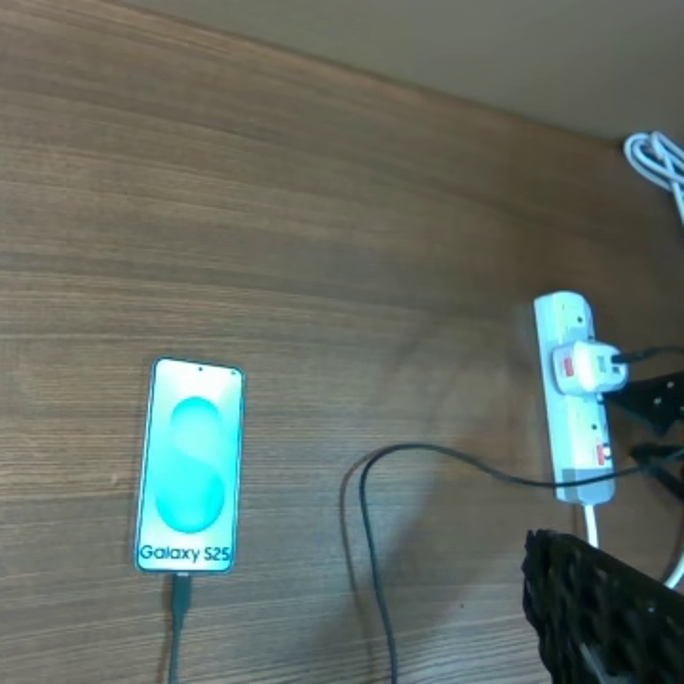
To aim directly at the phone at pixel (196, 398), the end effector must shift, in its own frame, down.
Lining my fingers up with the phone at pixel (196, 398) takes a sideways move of 39 millimeters to the left.
